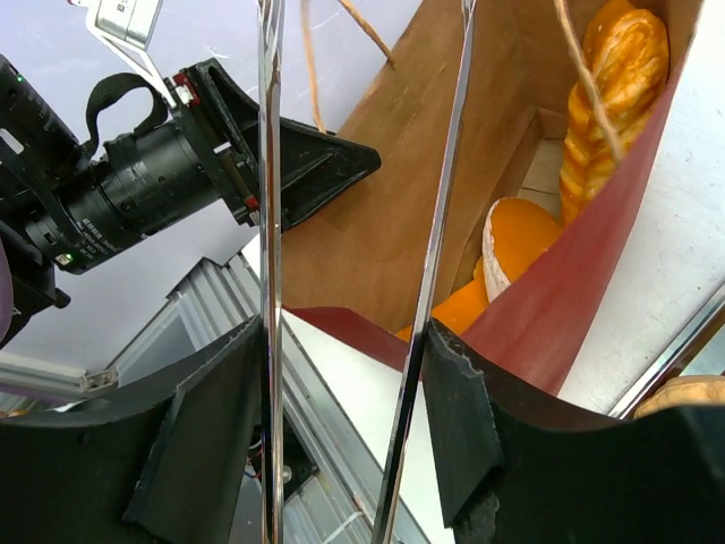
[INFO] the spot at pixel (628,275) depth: 42.2 cm
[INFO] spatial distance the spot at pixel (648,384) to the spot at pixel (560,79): 28.4 cm
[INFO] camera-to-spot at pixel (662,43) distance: 29.7 cm
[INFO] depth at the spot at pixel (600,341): 41.2 cm
